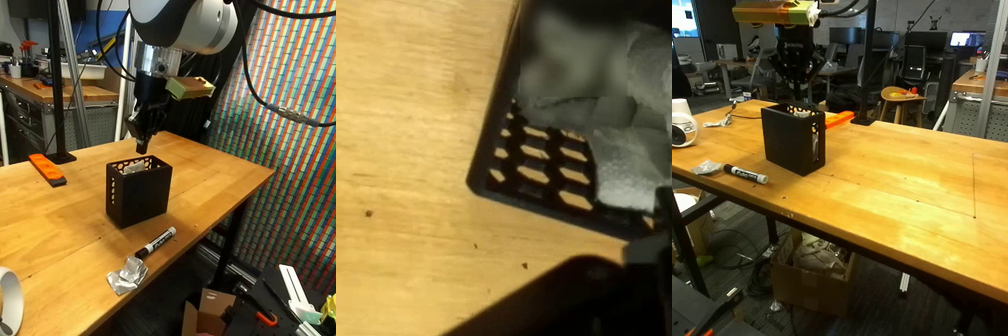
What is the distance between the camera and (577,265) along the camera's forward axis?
0.393 ft

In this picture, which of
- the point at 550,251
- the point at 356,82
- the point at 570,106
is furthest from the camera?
the point at 550,251

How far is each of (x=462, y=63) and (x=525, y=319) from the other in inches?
8.99

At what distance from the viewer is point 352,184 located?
356 mm

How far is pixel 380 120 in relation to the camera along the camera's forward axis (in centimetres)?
33.7

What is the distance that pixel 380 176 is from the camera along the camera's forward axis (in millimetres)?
352

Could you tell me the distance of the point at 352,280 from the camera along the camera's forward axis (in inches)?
15.15

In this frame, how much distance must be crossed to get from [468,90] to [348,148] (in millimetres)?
73

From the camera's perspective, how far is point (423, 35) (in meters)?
0.314

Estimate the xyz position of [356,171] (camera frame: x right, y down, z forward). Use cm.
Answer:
(-7.9, 0.1, 35.2)

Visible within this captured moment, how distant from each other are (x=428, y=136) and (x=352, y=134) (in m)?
0.040

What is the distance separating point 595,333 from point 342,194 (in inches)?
10.44

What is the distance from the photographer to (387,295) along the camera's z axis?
38.8cm

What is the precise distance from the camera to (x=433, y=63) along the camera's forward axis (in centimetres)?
32.0

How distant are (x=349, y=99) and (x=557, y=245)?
0.457 ft

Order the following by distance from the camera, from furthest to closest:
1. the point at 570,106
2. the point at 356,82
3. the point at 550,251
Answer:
the point at 550,251, the point at 356,82, the point at 570,106

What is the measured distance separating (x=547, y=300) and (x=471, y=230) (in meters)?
0.254

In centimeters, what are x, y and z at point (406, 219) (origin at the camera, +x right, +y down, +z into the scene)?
(-5.4, 2.8, 36.3)

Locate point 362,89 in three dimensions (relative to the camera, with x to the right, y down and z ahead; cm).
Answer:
(-7.1, -4.0, 33.0)

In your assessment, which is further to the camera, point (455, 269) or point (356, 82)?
point (455, 269)

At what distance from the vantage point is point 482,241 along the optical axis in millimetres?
366
